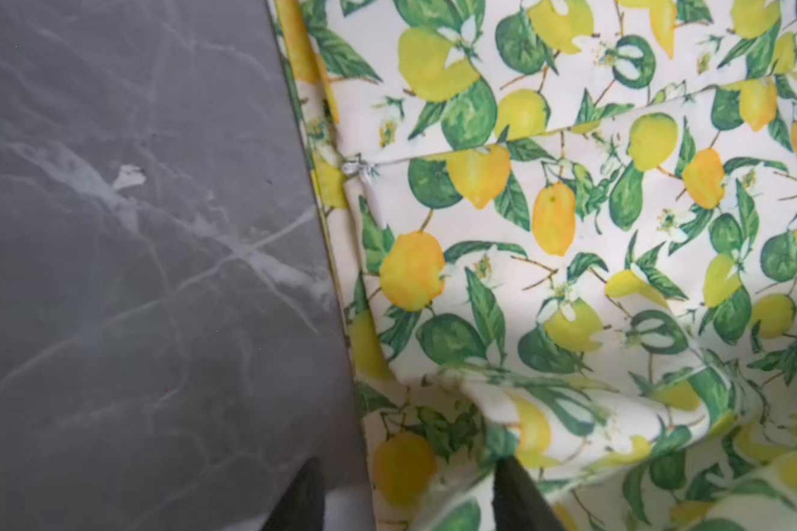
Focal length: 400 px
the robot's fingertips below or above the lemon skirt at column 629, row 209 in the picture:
Below.
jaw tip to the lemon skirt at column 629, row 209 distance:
12 cm.
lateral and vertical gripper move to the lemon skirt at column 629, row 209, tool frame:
8 cm to the right and 3 cm up.
